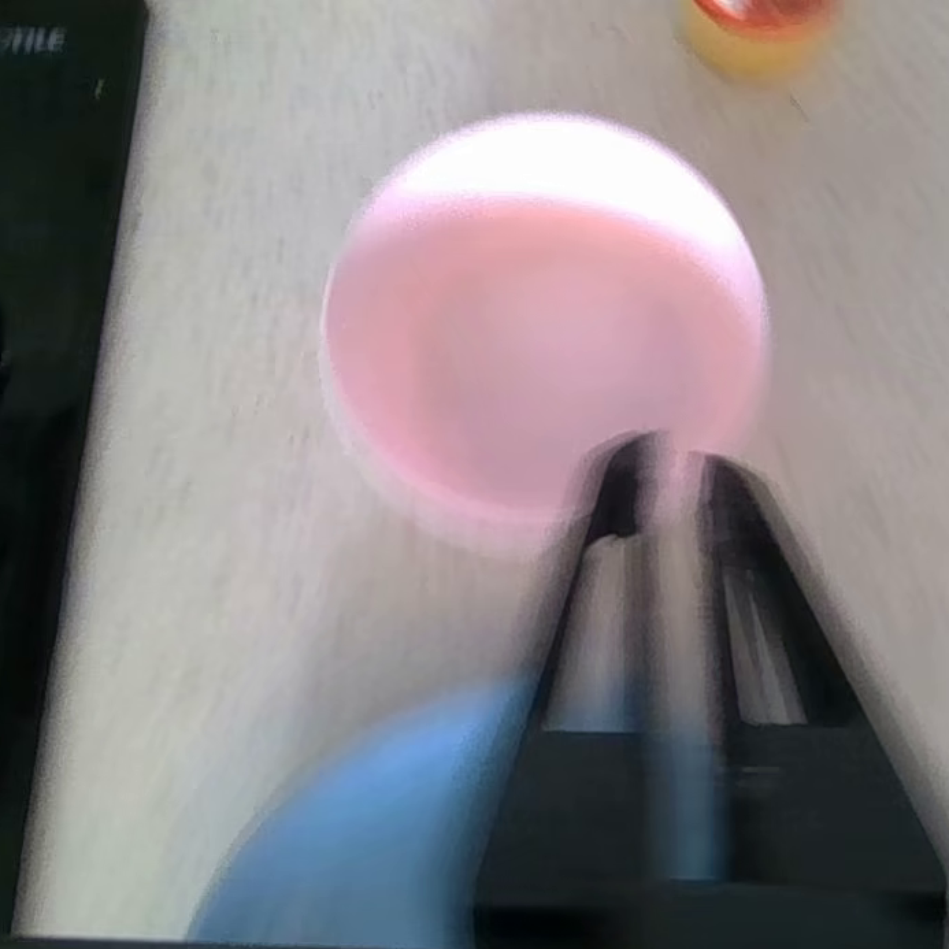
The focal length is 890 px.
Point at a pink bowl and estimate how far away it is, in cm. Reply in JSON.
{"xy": [542, 319], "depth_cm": 28.2}
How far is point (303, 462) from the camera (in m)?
0.273
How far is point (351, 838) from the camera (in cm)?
23.4
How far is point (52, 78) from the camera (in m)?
0.305
